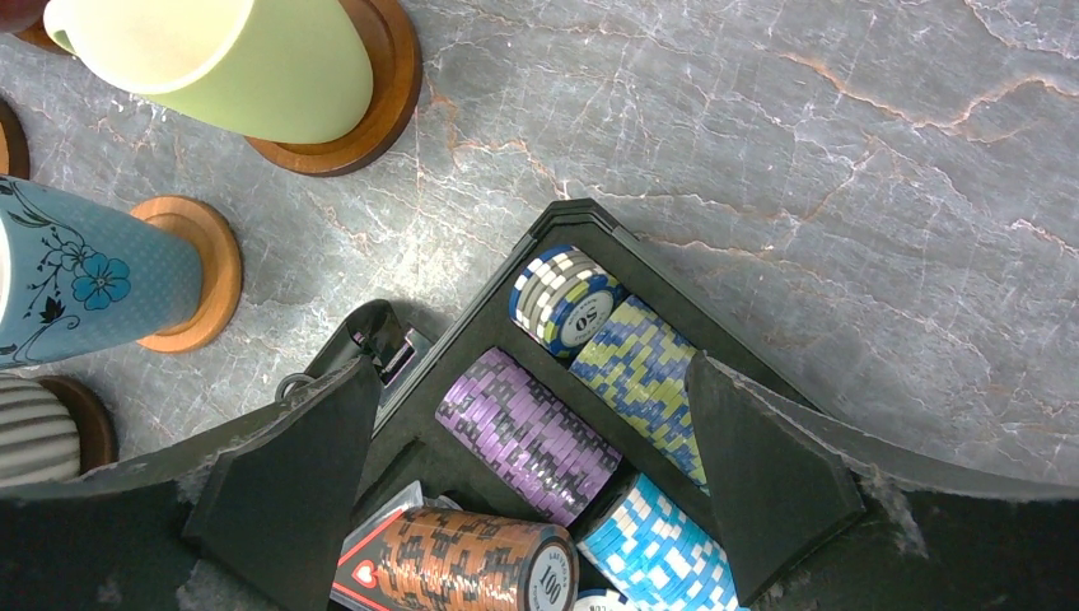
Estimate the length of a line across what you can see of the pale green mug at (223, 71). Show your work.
Actual size ≈ 11.2 cm
Opposite edges: (93, 71), (370, 71)
Size in the image = 370 − 93 = 277 px
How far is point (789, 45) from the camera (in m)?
0.253
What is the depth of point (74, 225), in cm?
22.8
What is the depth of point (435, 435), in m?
0.232
